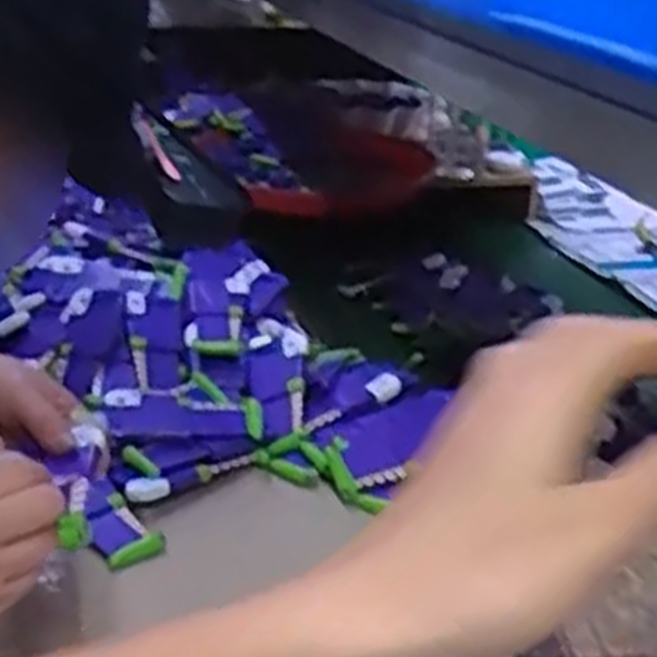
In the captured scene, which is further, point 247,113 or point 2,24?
point 247,113

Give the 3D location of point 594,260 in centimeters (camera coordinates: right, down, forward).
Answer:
(32.1, -8.2, 136.1)

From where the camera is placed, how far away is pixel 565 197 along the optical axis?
146.6 cm

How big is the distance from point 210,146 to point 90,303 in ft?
1.55

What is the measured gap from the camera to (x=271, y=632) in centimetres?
27.1

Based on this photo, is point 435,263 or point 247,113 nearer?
point 435,263

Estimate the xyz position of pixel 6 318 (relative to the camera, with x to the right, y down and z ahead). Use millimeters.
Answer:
(-269, -9, 968)

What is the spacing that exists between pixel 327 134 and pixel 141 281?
0.55 metres

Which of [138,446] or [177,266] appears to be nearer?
[138,446]

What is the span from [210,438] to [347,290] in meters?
0.36

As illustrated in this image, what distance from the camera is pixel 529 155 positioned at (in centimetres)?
152.8

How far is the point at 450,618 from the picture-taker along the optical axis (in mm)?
279

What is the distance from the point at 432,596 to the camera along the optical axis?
0.28 metres

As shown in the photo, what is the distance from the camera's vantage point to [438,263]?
3.926 ft

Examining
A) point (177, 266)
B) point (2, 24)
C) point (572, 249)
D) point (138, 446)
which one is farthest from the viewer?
point (572, 249)

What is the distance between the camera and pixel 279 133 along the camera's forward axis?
147.9cm

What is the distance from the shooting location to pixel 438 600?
27.9 cm

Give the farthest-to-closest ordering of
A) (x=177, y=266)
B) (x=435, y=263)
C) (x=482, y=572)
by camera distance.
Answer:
(x=435, y=263) > (x=177, y=266) > (x=482, y=572)

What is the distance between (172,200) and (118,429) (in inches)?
11.35

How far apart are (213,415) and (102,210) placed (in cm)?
56.3

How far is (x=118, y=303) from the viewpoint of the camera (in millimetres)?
969

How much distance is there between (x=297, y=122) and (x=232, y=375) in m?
0.66

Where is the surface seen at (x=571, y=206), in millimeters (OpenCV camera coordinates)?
(314, -158, 1459)
